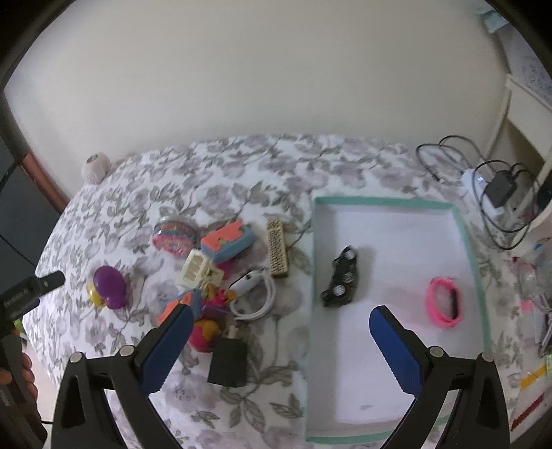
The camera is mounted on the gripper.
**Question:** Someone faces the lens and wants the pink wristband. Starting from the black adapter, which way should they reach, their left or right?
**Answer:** Left

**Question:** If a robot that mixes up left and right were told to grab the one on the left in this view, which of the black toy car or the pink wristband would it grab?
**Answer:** The pink wristband

